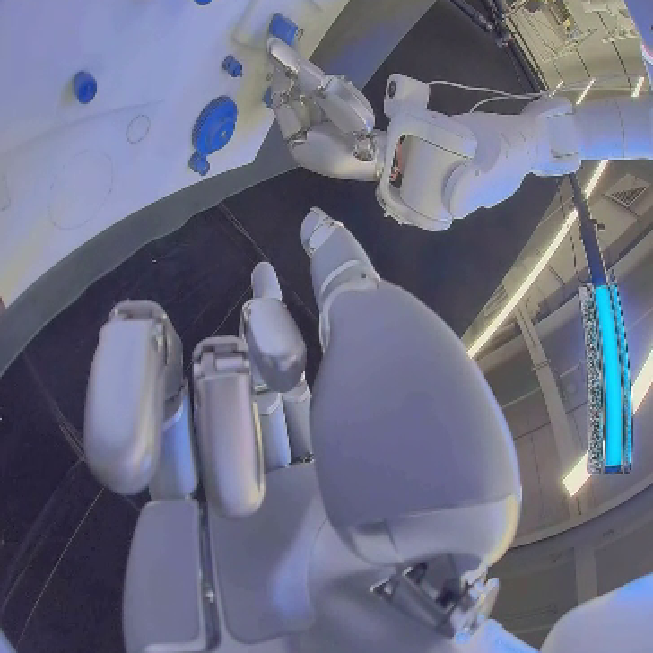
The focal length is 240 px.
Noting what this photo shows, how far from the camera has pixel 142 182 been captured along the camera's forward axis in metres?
0.187

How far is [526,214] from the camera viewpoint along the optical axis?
1015 millimetres

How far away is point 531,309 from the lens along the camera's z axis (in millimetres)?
2569

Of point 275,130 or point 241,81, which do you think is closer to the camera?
point 241,81

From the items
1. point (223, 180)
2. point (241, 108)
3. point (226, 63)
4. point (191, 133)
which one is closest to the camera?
point (226, 63)

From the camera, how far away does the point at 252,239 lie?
882 mm

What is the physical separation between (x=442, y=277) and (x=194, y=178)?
3.637 ft

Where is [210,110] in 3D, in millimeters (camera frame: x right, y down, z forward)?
(-122, -179, 195)

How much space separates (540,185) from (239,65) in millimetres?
1590

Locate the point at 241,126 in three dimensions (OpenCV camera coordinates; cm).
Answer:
(-12.0, -22.1, 27.9)

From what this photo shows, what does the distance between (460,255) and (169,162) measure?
1201 mm

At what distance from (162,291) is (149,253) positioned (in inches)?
3.90

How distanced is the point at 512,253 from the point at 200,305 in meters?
1.514

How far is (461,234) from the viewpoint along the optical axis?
1.026 meters

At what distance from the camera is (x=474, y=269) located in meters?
1.096

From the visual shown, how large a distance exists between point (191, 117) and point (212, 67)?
4.8 cm

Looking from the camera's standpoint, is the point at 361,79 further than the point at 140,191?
Yes

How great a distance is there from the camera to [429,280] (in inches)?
42.82

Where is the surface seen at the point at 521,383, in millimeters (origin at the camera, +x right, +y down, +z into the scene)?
(2111, 511, 2092)

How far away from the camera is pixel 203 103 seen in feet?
0.614

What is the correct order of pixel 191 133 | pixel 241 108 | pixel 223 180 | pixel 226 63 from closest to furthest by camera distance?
pixel 226 63
pixel 191 133
pixel 241 108
pixel 223 180

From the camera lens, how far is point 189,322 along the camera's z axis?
0.687 m

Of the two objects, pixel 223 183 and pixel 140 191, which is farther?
pixel 223 183
